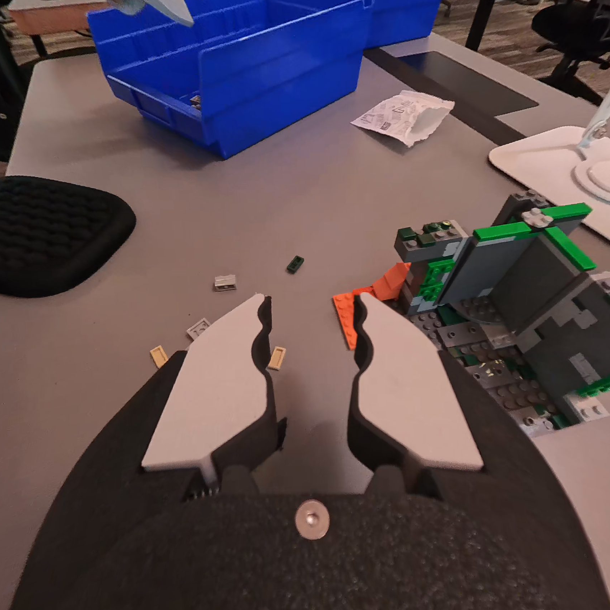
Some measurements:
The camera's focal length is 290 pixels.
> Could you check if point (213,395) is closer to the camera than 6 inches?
Yes.
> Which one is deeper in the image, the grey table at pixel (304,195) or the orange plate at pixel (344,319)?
The grey table is the farther one.
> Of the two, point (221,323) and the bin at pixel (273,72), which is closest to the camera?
The closer one is point (221,323).
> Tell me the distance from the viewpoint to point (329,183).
I'd say 323 millimetres.
